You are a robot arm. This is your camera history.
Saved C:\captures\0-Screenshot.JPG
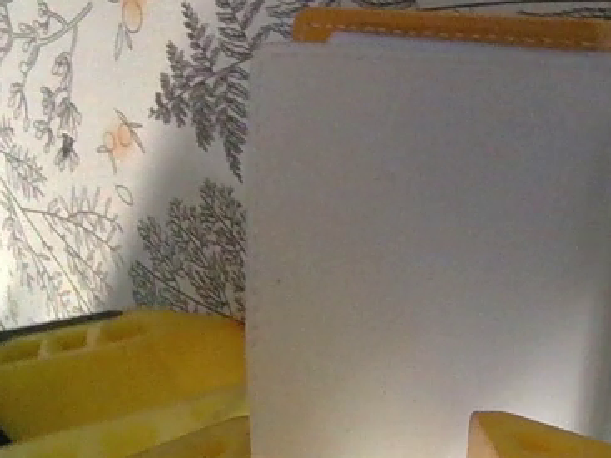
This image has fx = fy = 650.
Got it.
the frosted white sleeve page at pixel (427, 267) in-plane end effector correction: right by 10 mm, up by 13 mm
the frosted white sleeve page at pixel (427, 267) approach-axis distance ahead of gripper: 28 mm
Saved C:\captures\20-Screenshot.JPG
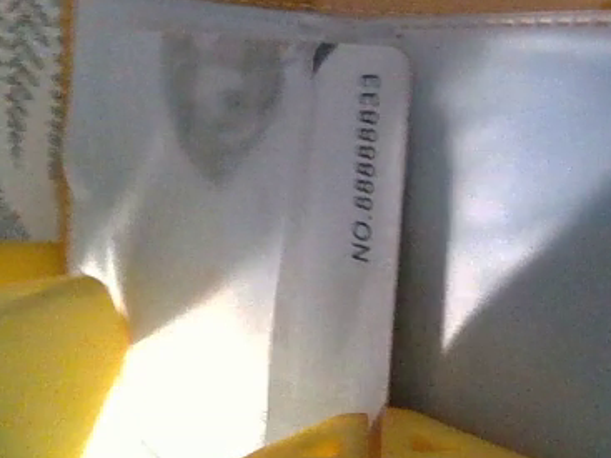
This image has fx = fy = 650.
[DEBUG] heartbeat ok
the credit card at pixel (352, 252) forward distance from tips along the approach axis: 9 mm
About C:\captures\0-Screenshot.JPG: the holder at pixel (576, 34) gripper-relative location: right by 32 mm, up by 53 mm, forward by 31 mm
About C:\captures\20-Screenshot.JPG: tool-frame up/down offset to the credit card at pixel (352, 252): up by 27 mm
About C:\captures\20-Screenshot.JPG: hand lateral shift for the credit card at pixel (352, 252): left by 3 mm
